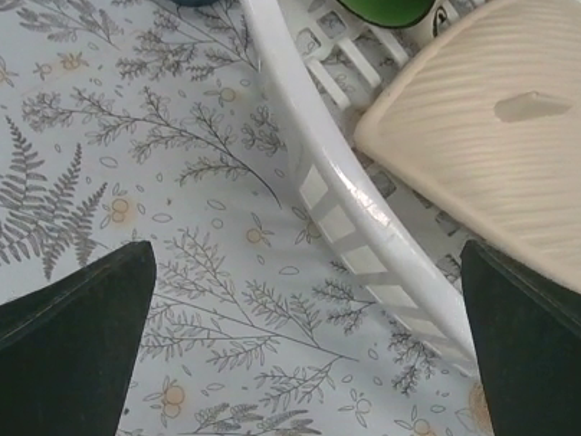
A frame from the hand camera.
Which lies at the greater depth: the cream ribbed lid at (541, 161) or pixel (262, 396)?
=> Pixel (262, 396).
Which lies at the greater depth: pixel (455, 101) or pixel (49, 97)?
=> Pixel (49, 97).
Which lies at the greater depth: pixel (321, 110) or pixel (422, 409)?
=> Pixel (422, 409).
Which lies at the greater depth: pixel (351, 338) or pixel (397, 159)?
=> Pixel (351, 338).
